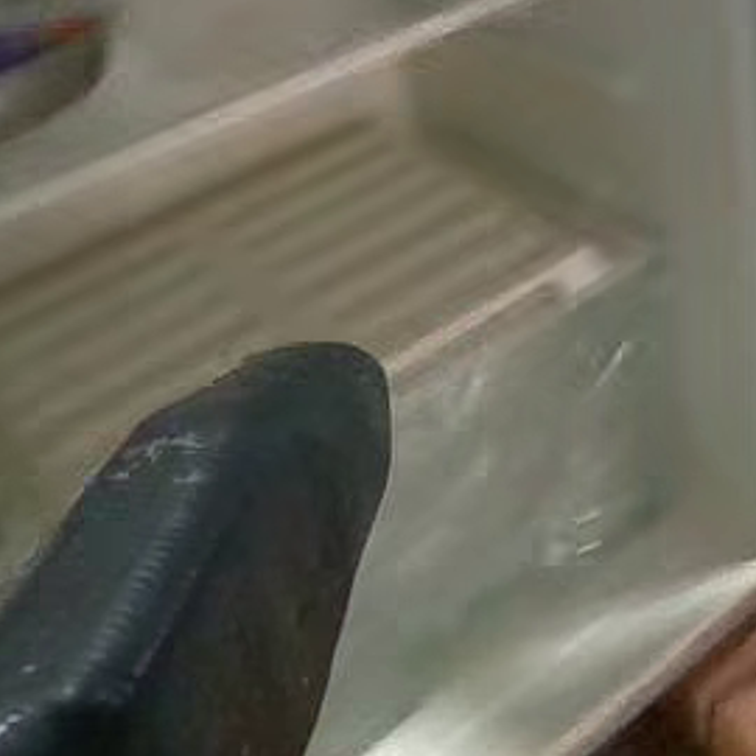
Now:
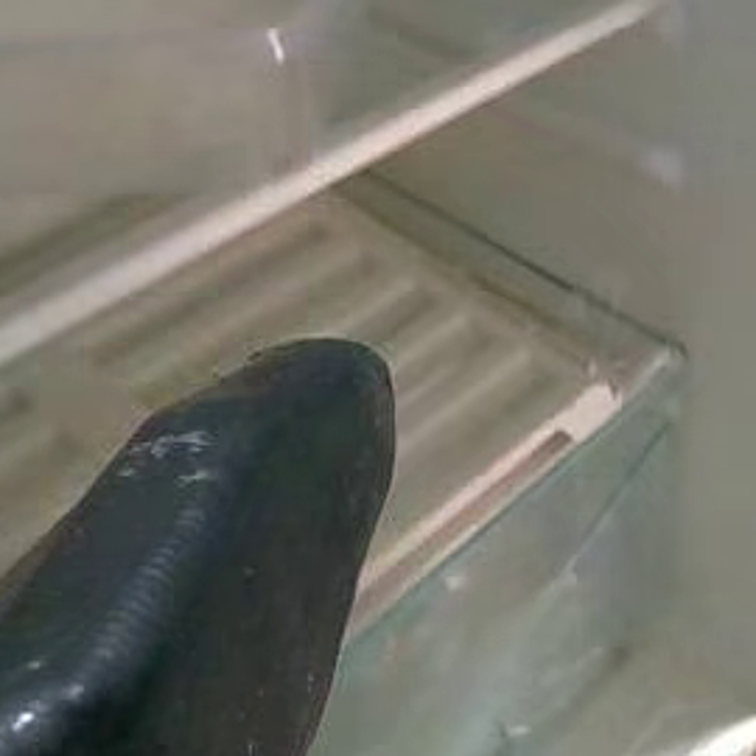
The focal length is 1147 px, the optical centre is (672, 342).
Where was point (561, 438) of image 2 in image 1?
[552, 286]
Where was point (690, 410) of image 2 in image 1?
[673, 288]
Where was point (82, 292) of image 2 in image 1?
[192, 132]
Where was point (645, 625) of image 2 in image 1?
[669, 486]
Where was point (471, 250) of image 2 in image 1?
[515, 174]
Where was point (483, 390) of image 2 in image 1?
[501, 260]
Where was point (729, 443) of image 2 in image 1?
[703, 313]
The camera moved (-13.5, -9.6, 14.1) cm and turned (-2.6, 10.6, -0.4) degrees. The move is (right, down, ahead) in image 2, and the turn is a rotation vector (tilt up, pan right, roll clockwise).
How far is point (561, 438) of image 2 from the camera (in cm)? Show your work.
Match in image 1: (552, 286)
Lens distortion: small
Without the rotation = (552, 286) rotated by (2.6, -10.6, 0.4) degrees = (330, 229)
Shift in x = 330 - 561 = -231 px
Pixels from centre = 330 - 672 = -342 px
Depth = (focal length * move right - pixels from centre * move ahead) / shift = (1147 * (-13.5) - (-342) * 14.1) / (-231) = (-15484.5 - (-4822.2)) / (-231) = -10662.3 / (-231) = 46.2 cm
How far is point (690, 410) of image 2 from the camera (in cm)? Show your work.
Match in image 1: (673, 288)
Lens distortion: small
Without the rotation = (673, 288) rotated by (2.6, -10.6, 0.4) degrees = (459, 233)
Shift in x = 459 - 690 = -231 px
Pixels from centre = 459 - 672 = -213 px
Depth = (focal length * move right - pixels from centre * move ahead) / shift = (1147 * (-13.5) - (-213) * 14.1) / (-231) = (-15484.5 - (-3003.3)) / (-231) = -12481.2 / (-231) = 54.0 cm
